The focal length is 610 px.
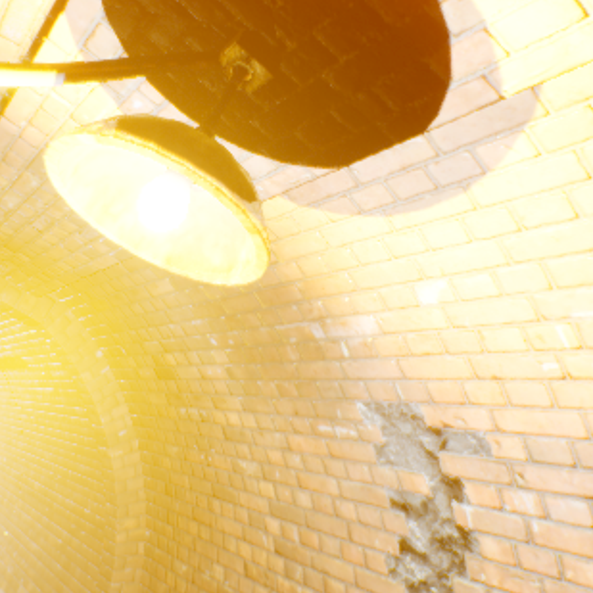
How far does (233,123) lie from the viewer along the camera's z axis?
1.66 m

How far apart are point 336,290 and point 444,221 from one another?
2.06ft

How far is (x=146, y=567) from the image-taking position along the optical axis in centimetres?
460

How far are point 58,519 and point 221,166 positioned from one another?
20.6 feet

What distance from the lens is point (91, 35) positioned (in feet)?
5.07

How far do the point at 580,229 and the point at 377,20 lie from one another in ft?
2.42

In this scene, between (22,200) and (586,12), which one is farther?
(22,200)

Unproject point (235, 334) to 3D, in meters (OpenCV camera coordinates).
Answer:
(-0.31, 0.17, 3.03)

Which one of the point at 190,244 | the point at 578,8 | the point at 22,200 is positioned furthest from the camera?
the point at 22,200

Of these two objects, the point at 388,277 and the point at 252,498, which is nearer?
the point at 388,277

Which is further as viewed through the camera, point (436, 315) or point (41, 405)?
point (41, 405)

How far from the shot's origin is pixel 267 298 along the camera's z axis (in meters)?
2.65

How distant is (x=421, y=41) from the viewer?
120 cm

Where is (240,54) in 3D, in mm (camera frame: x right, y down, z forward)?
(-129, -549, 1331)

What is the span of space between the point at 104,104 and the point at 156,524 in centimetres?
354

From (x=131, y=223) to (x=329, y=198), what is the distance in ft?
2.55

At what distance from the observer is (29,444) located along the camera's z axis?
298 inches

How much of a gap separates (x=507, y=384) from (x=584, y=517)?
0.43 m

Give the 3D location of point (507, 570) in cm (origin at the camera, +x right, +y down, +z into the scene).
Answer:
(70, 90, 222)

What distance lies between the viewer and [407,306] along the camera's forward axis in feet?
6.88

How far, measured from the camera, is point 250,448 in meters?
3.40

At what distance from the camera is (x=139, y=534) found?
4.66 meters

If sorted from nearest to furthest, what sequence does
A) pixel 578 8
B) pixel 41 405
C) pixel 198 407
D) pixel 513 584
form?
pixel 578 8 < pixel 513 584 < pixel 198 407 < pixel 41 405
